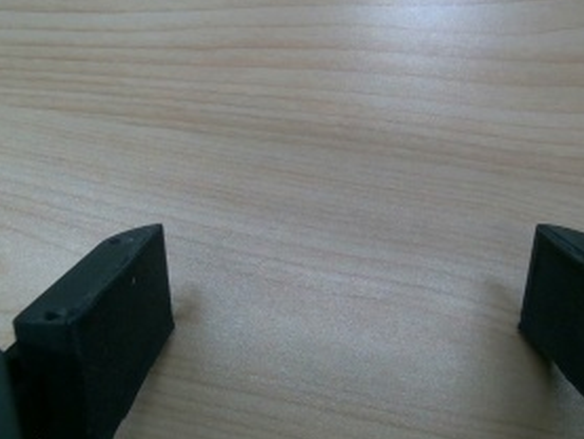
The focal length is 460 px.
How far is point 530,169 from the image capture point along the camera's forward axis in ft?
0.40

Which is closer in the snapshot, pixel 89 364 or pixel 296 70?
pixel 89 364

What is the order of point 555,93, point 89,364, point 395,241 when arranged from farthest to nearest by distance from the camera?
point 555,93 → point 395,241 → point 89,364

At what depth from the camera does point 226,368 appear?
99 mm

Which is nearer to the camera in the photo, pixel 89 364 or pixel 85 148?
pixel 89 364

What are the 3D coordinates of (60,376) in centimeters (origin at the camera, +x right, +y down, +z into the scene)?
(-3.1, 2.1, 6.2)

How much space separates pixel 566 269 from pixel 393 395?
0.140 ft

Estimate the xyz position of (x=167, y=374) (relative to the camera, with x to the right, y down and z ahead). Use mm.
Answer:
(-26, 33, 99)

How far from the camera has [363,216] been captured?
0.379 feet

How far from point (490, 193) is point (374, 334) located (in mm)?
49

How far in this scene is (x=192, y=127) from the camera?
13.1cm

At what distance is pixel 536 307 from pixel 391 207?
43mm

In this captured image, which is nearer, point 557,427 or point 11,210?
point 557,427

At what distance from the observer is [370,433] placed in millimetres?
91

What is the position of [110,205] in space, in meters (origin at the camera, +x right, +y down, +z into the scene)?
(-0.046, -0.003, 0.119)

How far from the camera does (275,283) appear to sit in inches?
4.24

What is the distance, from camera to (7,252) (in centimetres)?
11.4

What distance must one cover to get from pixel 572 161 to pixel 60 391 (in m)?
0.13

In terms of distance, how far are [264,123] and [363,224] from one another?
4.2 cm

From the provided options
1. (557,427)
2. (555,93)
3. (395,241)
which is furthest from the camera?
(555,93)

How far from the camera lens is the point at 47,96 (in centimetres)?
13.8

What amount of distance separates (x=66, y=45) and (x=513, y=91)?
5.52 inches

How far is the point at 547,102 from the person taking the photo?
0.13m
